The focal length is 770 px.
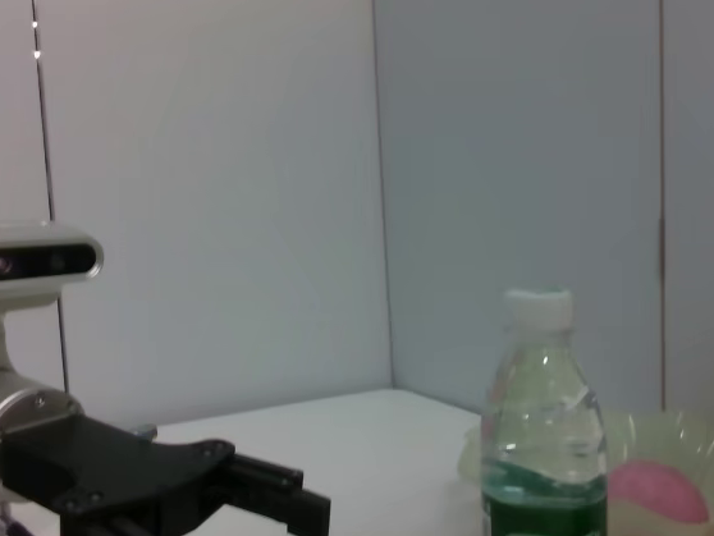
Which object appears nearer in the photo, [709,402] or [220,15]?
[709,402]

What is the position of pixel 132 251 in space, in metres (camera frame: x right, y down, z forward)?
(-0.240, -0.018, 0.832)

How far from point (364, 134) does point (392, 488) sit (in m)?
0.46

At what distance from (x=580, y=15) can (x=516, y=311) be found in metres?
0.40

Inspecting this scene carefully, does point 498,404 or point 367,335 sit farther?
point 367,335

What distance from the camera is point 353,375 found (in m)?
0.95

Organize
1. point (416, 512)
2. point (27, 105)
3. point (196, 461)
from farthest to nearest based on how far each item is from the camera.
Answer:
point (27, 105) > point (416, 512) > point (196, 461)

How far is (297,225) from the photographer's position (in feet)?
2.97

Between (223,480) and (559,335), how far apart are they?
6.47 inches

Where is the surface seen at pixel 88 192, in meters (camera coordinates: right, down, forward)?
(-0.277, -0.078, 0.809)

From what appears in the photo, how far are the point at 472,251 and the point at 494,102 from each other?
152mm

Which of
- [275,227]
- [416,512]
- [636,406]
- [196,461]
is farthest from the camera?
[275,227]

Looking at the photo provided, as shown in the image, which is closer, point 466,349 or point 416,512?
point 416,512

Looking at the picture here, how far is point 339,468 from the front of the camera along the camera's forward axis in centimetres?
66.3

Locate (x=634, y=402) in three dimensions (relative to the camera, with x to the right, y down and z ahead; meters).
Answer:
(0.230, 0.112, 0.644)

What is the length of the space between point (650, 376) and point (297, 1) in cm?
55.5

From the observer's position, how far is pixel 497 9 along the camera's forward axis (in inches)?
29.42

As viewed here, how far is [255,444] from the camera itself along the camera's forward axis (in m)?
0.74

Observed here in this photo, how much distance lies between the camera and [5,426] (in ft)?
1.14

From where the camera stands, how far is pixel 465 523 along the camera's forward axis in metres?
0.54

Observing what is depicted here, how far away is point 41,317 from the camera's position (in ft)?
2.63

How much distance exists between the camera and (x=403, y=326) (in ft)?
3.09

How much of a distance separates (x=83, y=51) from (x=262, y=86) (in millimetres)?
189
